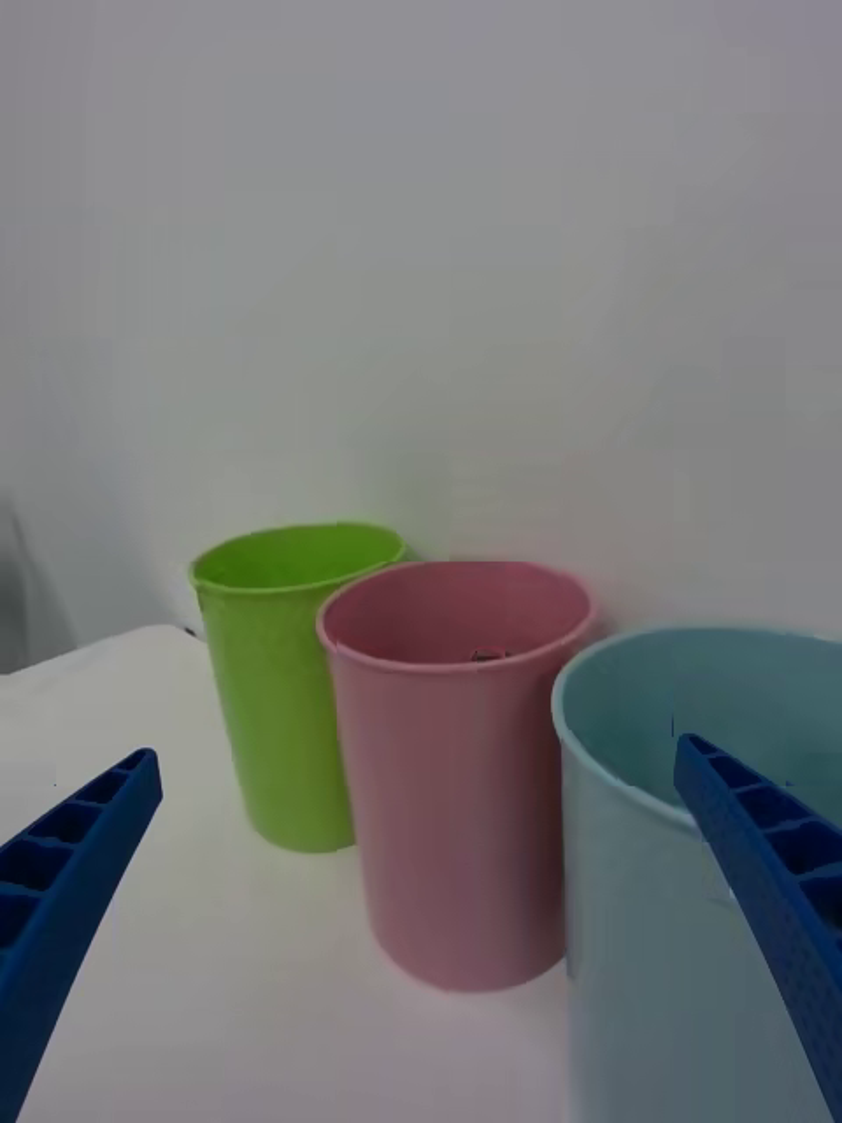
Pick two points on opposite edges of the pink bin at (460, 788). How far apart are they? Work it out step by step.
True span ≈ 26.7 cm
Edges: (458, 562), (458, 990)
Apparent span = 990 - 562 = 428 px
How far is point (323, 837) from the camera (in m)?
0.53
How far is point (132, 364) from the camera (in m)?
0.85
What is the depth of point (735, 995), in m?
0.24
